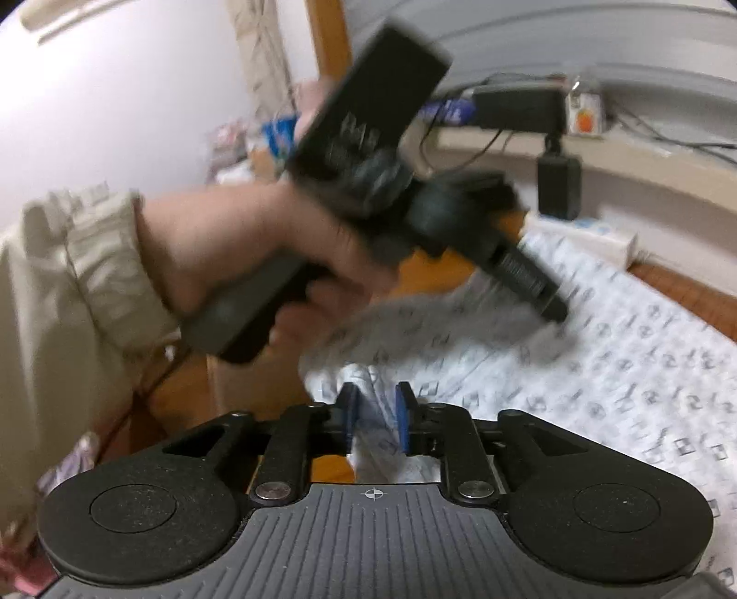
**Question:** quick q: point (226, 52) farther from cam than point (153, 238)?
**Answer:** Yes

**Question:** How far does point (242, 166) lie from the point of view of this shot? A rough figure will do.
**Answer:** 102 centimeters

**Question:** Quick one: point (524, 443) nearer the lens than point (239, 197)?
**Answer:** Yes

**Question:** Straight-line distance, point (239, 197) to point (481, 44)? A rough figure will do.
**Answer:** 51 centimeters

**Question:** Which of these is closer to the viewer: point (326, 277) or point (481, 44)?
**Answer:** Point (326, 277)

